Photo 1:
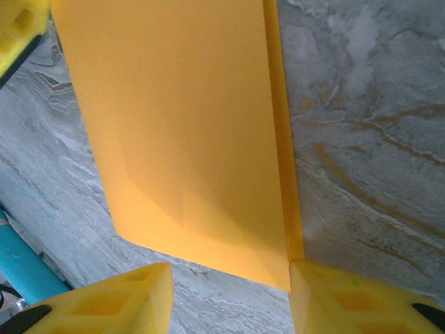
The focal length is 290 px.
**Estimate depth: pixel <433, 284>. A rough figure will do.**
3 inches

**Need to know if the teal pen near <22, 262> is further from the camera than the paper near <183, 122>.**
yep

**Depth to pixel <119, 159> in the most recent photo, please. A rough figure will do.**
5 inches

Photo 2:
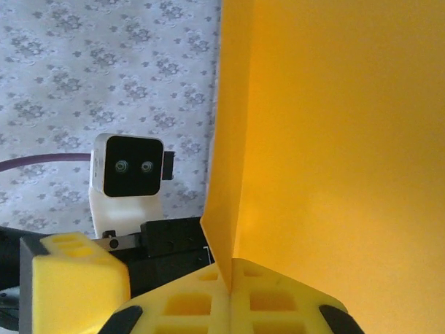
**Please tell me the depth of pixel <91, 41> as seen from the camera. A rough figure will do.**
22 inches

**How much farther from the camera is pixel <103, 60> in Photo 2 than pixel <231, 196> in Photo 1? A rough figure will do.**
19 inches

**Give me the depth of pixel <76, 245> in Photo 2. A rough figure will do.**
5 inches

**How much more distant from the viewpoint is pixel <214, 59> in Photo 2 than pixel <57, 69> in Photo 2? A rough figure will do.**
4 inches

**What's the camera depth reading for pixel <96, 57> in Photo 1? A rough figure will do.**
4 inches

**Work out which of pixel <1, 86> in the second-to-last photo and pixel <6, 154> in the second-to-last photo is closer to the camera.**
pixel <1, 86> in the second-to-last photo

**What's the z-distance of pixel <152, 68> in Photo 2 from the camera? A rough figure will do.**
24 inches

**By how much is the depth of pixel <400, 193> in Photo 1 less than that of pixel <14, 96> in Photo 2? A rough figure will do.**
18 inches

